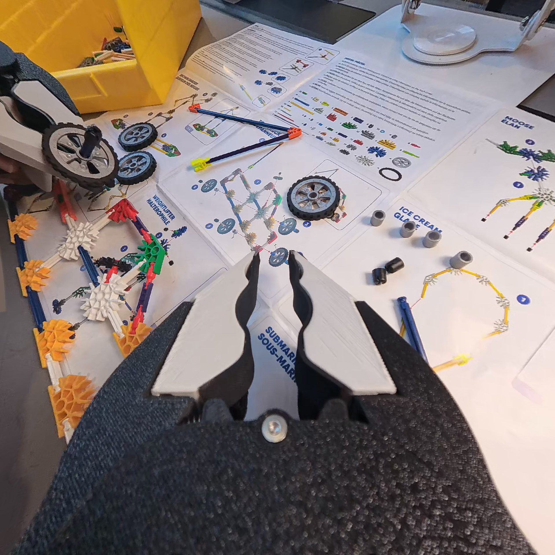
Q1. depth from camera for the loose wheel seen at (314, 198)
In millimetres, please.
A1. approx. 199 mm

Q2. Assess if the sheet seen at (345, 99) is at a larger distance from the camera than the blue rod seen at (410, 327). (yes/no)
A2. yes

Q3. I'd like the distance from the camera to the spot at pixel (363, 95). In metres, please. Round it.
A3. approx. 0.25 m

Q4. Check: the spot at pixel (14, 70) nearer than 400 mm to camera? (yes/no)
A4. yes

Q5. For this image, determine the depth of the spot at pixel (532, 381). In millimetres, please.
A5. approx. 128 mm

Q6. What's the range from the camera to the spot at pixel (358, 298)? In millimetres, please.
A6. approx. 163 mm

